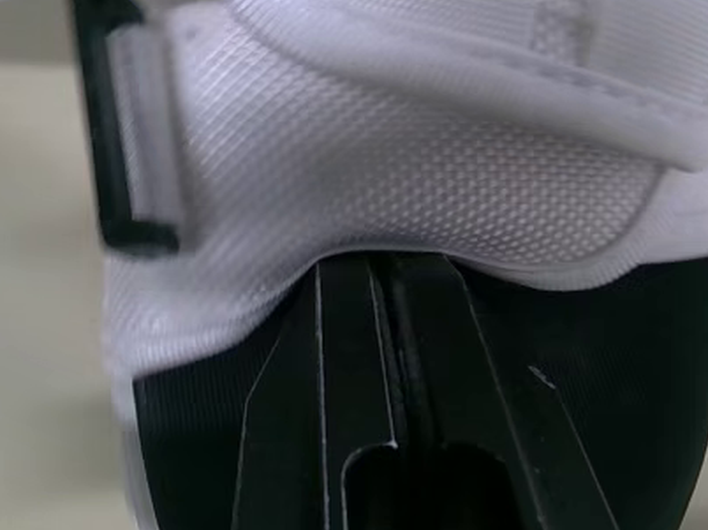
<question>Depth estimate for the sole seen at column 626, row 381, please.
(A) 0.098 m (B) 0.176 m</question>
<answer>A</answer>
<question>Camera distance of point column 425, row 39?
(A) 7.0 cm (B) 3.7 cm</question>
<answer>A</answer>
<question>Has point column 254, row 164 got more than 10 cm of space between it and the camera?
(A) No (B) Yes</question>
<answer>A</answer>
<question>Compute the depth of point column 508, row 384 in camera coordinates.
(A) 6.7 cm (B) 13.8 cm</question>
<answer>A</answer>
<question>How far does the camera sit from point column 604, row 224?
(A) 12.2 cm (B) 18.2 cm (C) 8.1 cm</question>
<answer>C</answer>
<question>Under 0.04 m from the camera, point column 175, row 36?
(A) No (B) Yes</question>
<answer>A</answer>
